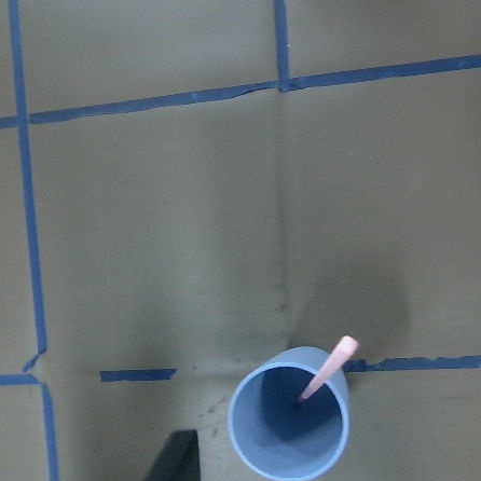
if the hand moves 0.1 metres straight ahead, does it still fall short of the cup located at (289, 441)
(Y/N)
Y

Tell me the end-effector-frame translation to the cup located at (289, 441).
0.030 metres left, then 0.098 metres down, then 0.206 metres forward

